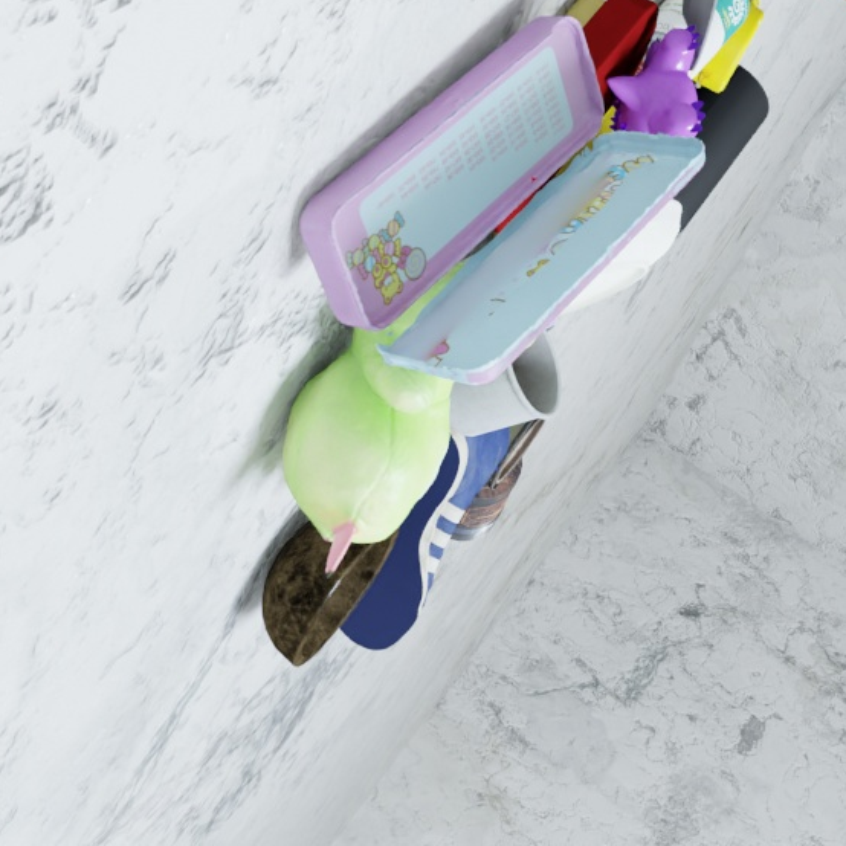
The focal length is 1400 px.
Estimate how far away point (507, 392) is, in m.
0.977
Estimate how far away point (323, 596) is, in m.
0.965
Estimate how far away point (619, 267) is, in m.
0.902
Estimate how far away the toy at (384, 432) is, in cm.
81.0
